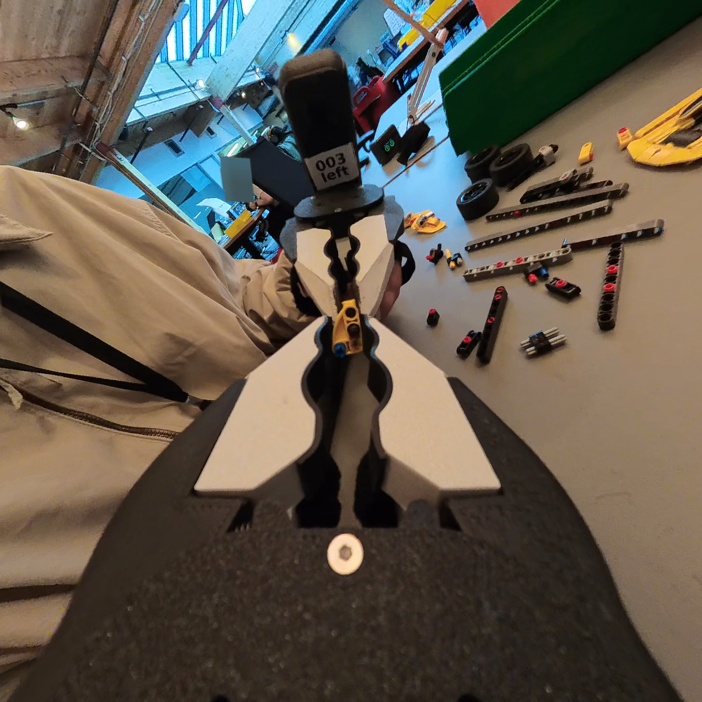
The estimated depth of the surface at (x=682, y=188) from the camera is twenty centimetres.
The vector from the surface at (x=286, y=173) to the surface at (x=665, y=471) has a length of one hundred forty-seven centimetres.
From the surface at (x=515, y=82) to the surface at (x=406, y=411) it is forty-eight centimetres.
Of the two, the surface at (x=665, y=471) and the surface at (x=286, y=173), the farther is the surface at (x=286, y=173).
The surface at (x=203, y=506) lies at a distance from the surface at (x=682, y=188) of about thirty-three centimetres.
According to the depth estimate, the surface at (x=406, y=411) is eight centimetres from the camera.
